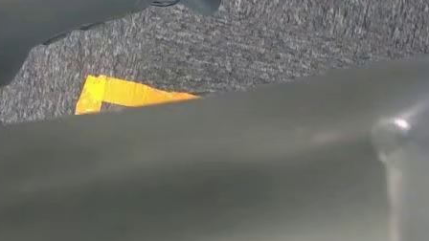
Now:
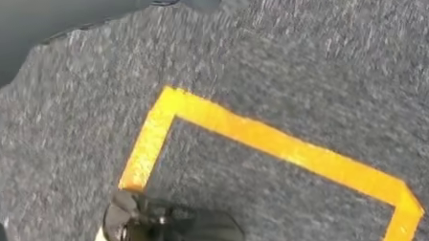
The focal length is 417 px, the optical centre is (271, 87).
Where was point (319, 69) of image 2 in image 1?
[233, 30]
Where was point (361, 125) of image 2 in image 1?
[284, 78]
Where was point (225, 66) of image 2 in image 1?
[142, 44]
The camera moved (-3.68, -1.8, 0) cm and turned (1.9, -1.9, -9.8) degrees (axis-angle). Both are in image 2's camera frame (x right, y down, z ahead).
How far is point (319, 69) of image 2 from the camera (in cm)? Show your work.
In image 1: (233, 30)
Lens distortion: small
Without the rotation = (233, 30) rotated by (-1.9, 1.9, 9.8) degrees = (256, 40)
Shift in x = 256 − 319 = -63 px
Pixels from centre = 256 − 271 = -15 px
Depth = (focal length × move right − pixels from centre × move ahead) / shift = (417 × (-3.68) − (-15) × 0) / (-63) = (-1534.56 − 0) / (-63) = -1534.56 / (-63) = 24.4 cm
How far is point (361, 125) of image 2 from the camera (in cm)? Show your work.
In image 1: (284, 78)
Lens distortion: small
Without the rotation = (284, 78) rotated by (-1.9, 1.9, 9.8) degrees = (298, 95)
Shift in x = 298 − 361 = -63 px
Pixels from centre = 298 − 271 = 27 px
Depth = (focal length × move right − pixels from centre × move ahead) / shift = (417 × (-3.68) − 27 × 0) / (-63) = (-1534.56 − 0) / (-63) = -1534.56 / (-63) = 24.4 cm
